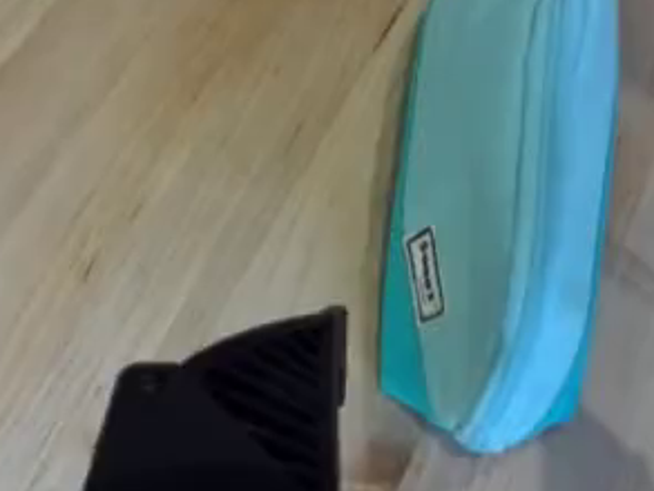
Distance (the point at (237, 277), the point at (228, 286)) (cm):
0.5
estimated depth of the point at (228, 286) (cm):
32.4
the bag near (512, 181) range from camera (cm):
25.5
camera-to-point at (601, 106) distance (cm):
27.4
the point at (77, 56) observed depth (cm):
36.3
